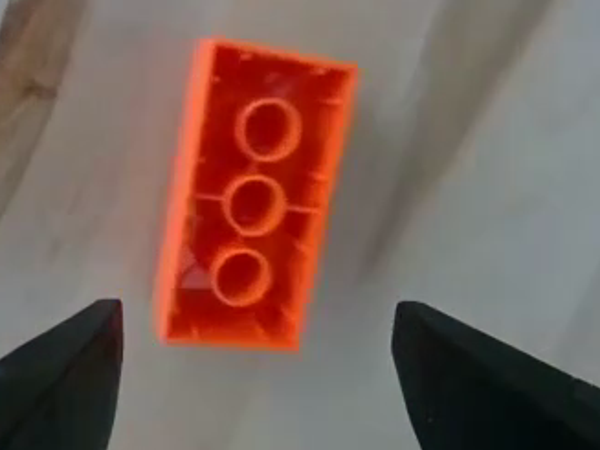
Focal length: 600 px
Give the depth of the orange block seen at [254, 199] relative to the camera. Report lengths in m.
0.134

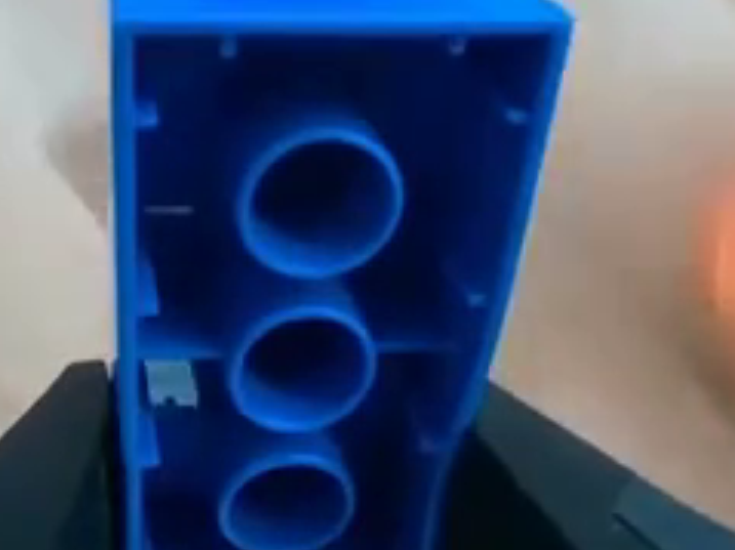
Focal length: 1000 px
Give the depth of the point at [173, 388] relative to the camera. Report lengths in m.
0.092

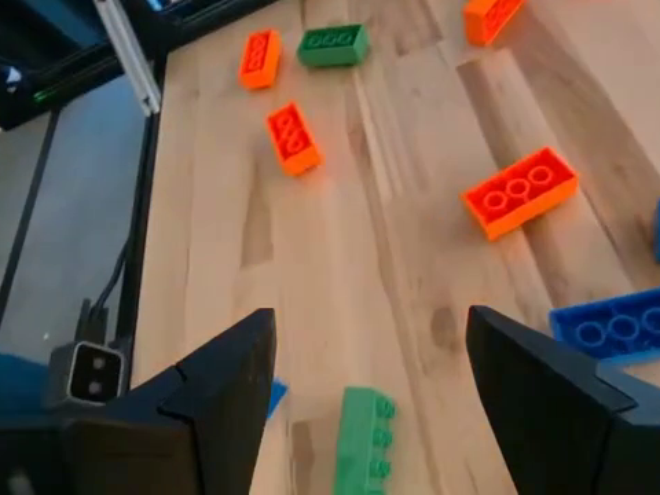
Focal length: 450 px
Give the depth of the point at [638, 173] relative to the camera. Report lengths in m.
0.283

